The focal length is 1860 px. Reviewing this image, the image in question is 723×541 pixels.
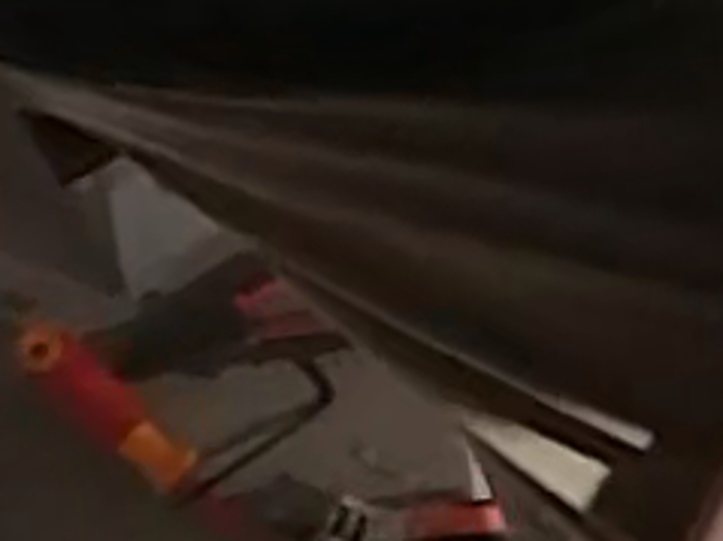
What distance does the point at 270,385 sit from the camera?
0.970m

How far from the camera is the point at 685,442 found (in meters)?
0.442

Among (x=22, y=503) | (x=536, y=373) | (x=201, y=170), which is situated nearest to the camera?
(x=536, y=373)

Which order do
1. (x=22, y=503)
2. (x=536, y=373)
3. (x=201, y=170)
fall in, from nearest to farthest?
(x=536, y=373), (x=201, y=170), (x=22, y=503)

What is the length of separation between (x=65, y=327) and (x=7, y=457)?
71mm

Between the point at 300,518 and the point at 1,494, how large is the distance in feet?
0.495

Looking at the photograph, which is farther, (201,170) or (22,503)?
(22,503)

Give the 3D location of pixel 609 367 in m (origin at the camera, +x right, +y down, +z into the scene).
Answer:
(0.061, 0.024, 0.461)

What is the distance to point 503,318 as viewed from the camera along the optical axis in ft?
1.581

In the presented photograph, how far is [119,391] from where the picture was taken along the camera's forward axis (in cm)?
93.9

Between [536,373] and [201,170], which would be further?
[201,170]

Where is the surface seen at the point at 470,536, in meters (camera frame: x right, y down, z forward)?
(0.054, 0.133, 0.934)

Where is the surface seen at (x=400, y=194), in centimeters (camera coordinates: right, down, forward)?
(1.1, -2.1, 50.8)

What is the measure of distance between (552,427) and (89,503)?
504mm

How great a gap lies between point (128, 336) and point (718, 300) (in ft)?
1.831

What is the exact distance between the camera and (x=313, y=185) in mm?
516

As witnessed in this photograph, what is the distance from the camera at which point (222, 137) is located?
20.65 inches

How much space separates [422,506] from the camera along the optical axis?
940 mm

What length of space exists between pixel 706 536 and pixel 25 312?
0.622 metres

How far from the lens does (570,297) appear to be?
474 millimetres

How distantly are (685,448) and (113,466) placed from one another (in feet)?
1.772

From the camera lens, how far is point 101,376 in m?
0.938

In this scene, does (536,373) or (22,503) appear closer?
(536,373)
